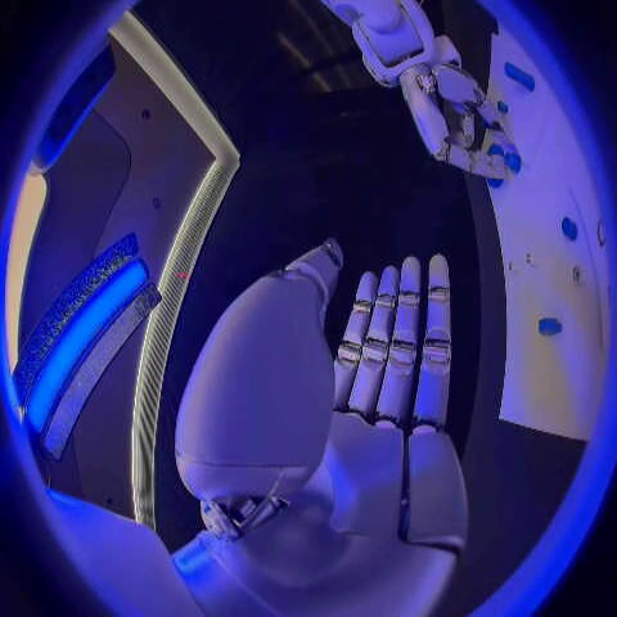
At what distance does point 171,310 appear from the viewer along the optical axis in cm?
119.7
